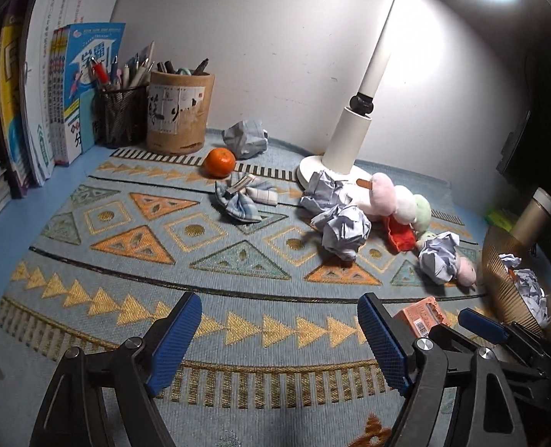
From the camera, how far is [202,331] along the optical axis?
5.76 inches

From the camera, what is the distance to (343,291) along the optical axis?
0.20m

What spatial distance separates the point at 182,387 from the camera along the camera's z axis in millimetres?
112

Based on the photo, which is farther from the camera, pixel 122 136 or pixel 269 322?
pixel 122 136

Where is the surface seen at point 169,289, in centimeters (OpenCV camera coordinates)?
(-8.2, 5.0, 16.4)

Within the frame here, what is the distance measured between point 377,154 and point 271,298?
0.37 meters

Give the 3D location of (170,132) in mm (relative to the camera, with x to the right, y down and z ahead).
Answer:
(-146, -127, 289)

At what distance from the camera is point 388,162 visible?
17.14 inches

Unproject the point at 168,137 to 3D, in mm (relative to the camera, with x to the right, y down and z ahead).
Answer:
(-151, -122, 293)

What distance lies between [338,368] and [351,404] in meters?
0.03

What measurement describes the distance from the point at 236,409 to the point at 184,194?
22.1cm

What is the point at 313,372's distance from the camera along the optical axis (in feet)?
0.46

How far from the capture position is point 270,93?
13.74 inches

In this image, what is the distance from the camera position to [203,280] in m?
0.18

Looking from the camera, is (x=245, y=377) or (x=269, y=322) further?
(x=269, y=322)

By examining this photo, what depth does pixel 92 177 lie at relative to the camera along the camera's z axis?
0.24 meters

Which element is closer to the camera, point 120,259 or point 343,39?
point 120,259

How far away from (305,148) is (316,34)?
0.21 m

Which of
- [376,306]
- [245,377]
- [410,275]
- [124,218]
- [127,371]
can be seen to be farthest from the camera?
[410,275]

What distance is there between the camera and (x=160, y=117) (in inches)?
10.76

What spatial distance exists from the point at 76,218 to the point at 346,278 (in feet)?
0.94

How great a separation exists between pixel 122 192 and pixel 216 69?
24.4 cm

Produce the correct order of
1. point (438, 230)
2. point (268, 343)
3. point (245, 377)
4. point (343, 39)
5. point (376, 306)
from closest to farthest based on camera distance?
point (376, 306) < point (245, 377) < point (268, 343) < point (343, 39) < point (438, 230)
